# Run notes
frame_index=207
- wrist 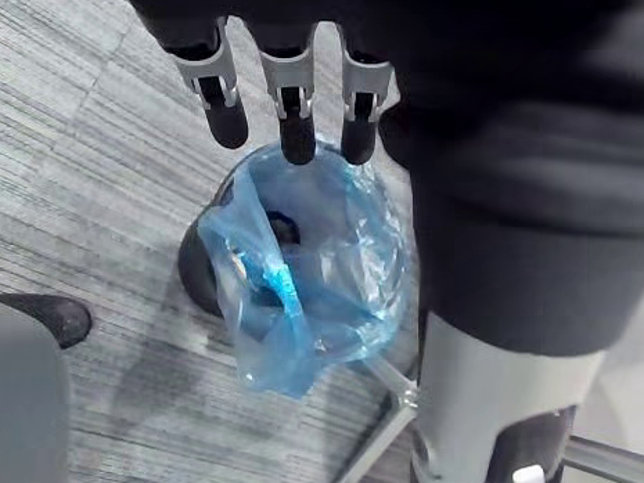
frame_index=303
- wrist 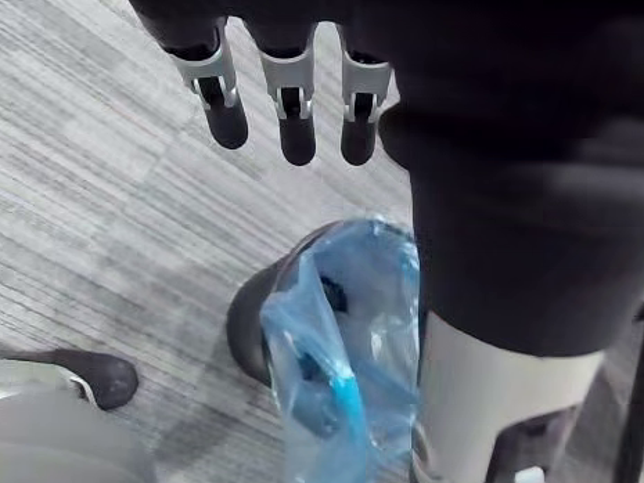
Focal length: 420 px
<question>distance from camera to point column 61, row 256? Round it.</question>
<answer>around 56 centimeters</answer>
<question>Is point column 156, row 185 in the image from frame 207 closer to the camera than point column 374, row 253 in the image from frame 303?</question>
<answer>no</answer>
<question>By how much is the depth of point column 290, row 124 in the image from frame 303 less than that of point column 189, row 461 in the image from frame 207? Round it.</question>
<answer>46 centimeters</answer>
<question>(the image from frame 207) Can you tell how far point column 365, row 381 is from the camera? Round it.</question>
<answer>around 77 centimeters</answer>
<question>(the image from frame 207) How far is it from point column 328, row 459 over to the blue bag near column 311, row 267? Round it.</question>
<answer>around 38 centimeters</answer>
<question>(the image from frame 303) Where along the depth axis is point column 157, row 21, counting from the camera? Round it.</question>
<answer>around 9 centimeters</answer>
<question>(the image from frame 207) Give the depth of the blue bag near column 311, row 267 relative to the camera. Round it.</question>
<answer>around 53 centimeters</answer>
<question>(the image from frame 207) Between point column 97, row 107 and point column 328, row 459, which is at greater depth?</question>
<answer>point column 328, row 459</answer>
